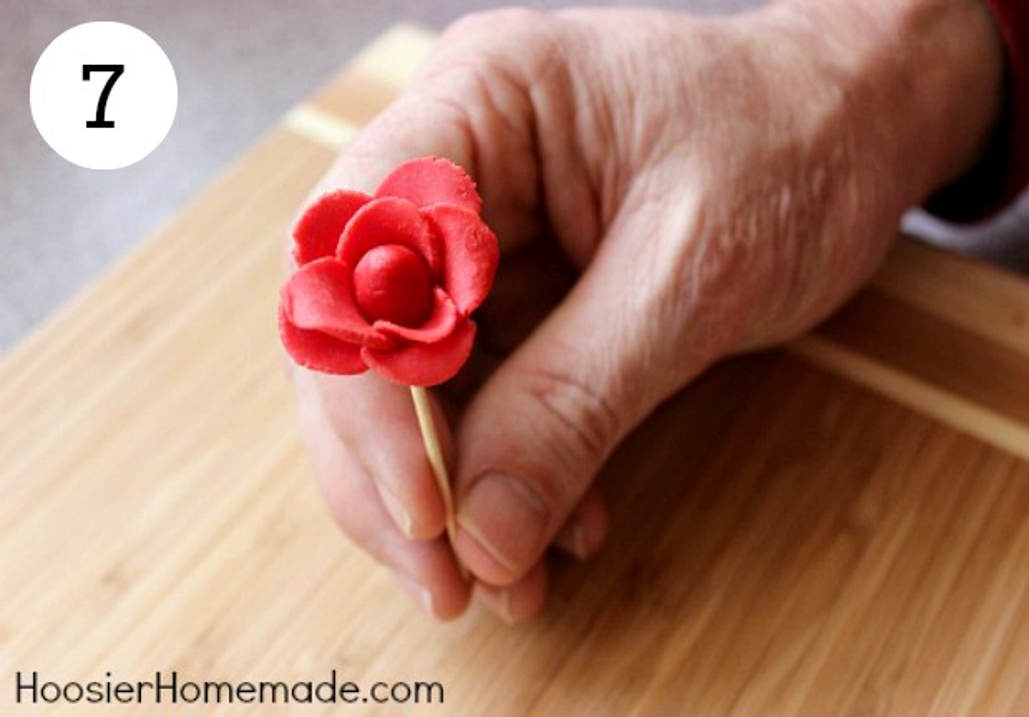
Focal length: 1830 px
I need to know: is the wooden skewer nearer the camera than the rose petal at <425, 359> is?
nope
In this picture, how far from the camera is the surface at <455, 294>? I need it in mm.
299
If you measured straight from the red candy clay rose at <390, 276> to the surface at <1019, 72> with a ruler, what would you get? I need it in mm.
230
